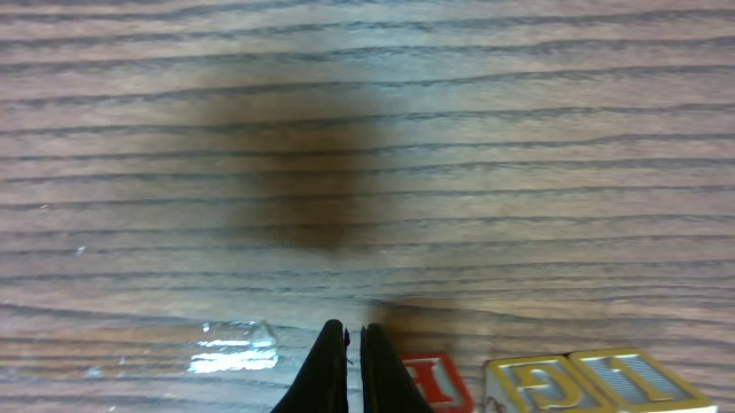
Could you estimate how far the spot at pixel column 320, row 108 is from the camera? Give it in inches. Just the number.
4.4

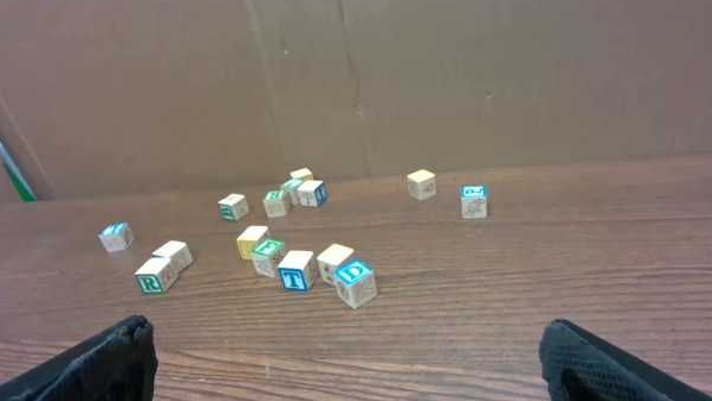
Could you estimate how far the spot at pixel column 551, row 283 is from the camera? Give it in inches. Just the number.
14.0

